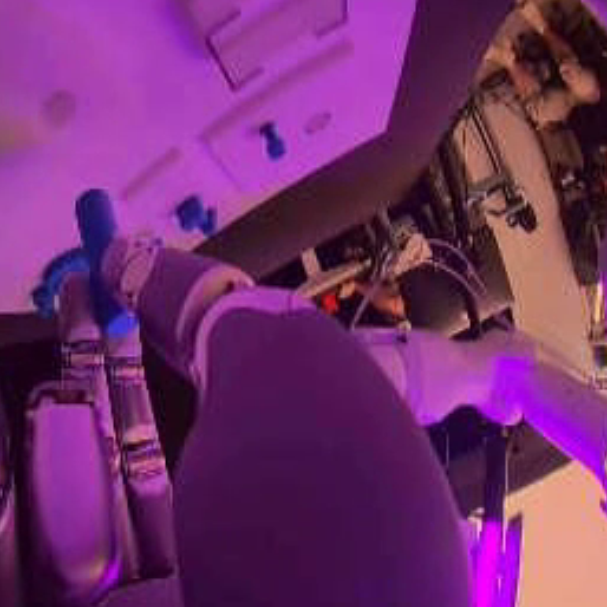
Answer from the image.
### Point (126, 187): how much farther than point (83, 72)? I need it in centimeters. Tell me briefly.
The distance from the camera to point (126, 187) exceeds that to point (83, 72) by 8.8 cm.

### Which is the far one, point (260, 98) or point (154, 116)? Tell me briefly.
Of point (260, 98) and point (154, 116), the more remote from the camera is point (260, 98).

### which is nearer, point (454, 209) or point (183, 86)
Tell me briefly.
Of point (454, 209) and point (183, 86), the one in front from the camera's view is point (183, 86).

